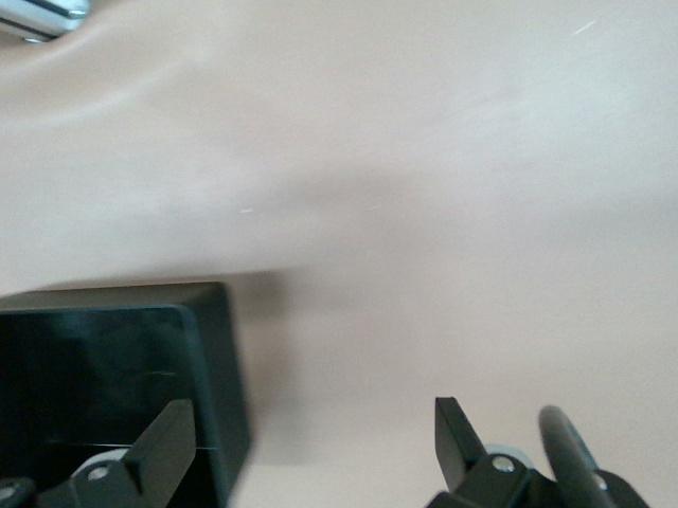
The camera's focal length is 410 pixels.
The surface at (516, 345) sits 42.1 centimeters from the camera.
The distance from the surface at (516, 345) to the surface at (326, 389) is 21.3 centimeters.
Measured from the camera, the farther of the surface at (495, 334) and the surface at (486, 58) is the surface at (495, 334).
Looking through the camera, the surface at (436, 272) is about 41.8 centimeters away.
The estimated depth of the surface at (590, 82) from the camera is 35.6 centimeters.
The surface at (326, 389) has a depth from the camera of 47.1 centimeters.
